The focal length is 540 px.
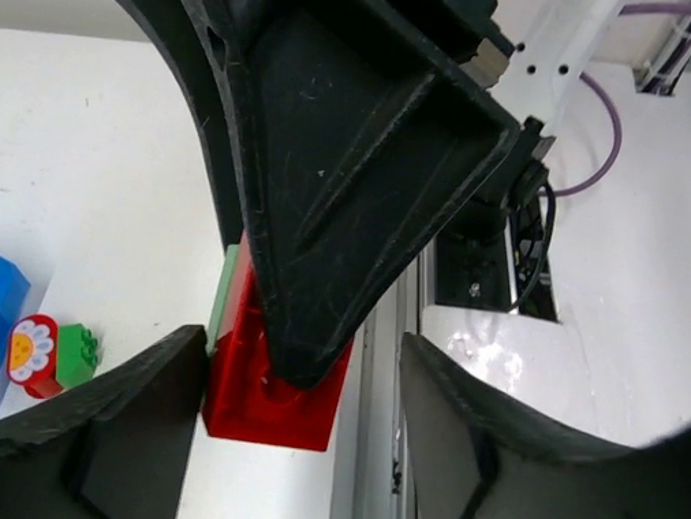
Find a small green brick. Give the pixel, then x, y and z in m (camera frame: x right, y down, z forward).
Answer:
(78,351), at (-0.214, 0.074, 0.416)

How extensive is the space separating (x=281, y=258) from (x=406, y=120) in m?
0.04

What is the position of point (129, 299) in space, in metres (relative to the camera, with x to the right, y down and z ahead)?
(-0.198, 0.037, 0.479)

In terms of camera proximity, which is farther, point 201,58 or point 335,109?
point 201,58

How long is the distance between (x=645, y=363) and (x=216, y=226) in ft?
1.39

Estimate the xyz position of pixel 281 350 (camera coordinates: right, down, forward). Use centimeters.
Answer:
(-1.5, 2.1, 12.5)

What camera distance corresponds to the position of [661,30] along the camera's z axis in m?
0.67

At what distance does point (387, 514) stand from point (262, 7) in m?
0.38

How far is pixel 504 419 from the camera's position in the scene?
0.09m

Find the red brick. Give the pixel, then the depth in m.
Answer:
(275,388), 0.133 m

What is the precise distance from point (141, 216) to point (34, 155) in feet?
0.51

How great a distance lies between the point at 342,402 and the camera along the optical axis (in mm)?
445

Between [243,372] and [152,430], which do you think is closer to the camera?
[152,430]

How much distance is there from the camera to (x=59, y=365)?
40.8cm

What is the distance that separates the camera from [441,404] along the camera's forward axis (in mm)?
96

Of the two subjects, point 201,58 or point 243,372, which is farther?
point 201,58

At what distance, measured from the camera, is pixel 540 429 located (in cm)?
8.0

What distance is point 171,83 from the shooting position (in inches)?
25.68

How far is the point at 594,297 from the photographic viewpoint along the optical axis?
0.53 metres
